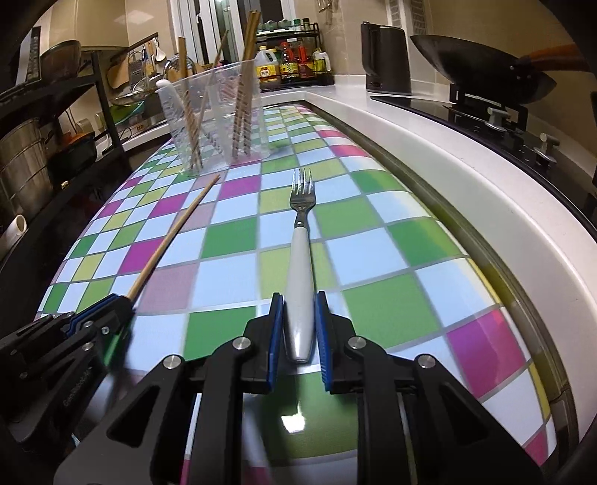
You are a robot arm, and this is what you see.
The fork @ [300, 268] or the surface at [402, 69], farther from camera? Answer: the surface at [402, 69]
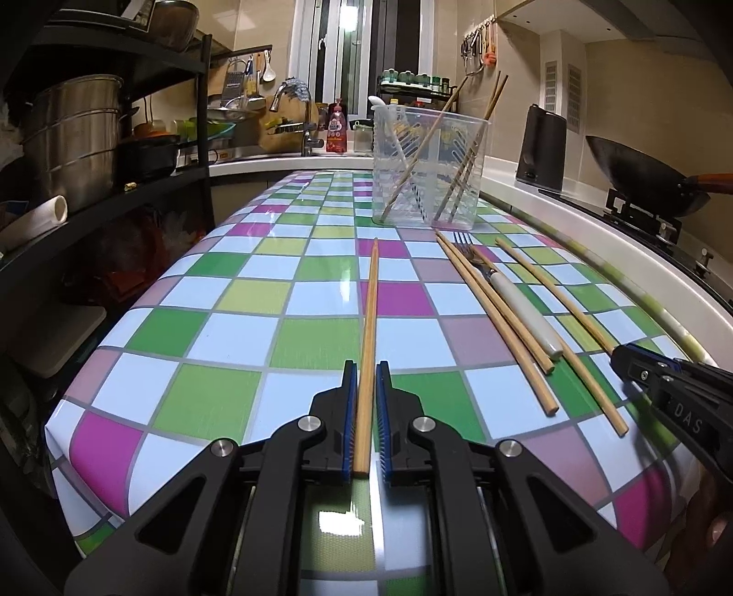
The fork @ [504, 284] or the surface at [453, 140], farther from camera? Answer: the surface at [453, 140]
